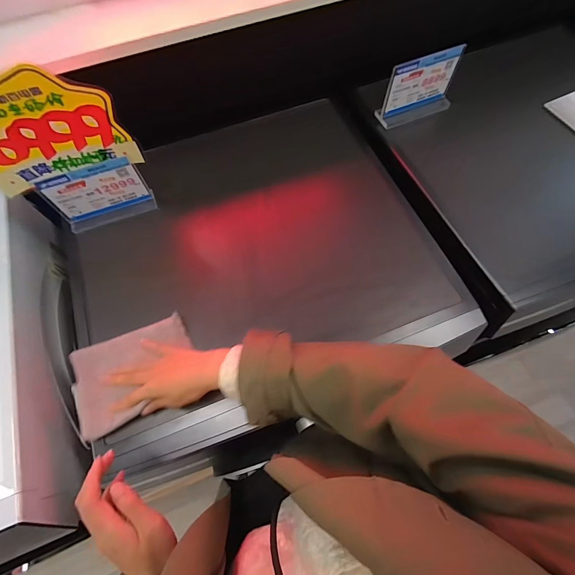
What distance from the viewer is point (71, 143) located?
45.8 cm

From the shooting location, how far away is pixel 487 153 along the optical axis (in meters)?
0.741

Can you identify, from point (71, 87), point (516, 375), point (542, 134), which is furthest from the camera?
point (516, 375)

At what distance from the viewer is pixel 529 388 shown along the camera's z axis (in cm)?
140.5

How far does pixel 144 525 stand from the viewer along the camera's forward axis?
304 mm

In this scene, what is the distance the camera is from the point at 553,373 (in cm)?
139.6

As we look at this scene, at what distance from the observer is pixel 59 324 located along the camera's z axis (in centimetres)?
59.1

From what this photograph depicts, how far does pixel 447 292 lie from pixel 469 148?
17.56 inches

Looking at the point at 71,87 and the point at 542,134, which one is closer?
the point at 71,87

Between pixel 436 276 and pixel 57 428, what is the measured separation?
624mm

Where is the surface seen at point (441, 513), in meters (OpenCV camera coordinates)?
(0.090, 0.131, 0.190)

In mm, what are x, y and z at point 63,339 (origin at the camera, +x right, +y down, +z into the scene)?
(-401, 93, 584)

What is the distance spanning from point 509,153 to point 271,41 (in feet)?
1.862

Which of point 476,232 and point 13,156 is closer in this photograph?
point 13,156

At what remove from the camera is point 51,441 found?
45.8 centimetres

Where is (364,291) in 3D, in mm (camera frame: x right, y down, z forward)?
(129, 7, 550)

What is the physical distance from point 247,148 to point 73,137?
0.835 feet

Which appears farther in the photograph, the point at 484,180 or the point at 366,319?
the point at 484,180

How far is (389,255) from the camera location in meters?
0.560

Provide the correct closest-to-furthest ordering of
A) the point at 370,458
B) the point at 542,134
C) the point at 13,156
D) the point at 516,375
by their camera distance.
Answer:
1. the point at 370,458
2. the point at 13,156
3. the point at 542,134
4. the point at 516,375

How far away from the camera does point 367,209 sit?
59.6 cm

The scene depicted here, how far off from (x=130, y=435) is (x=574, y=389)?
5.755 feet

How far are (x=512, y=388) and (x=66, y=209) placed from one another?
5.617 ft
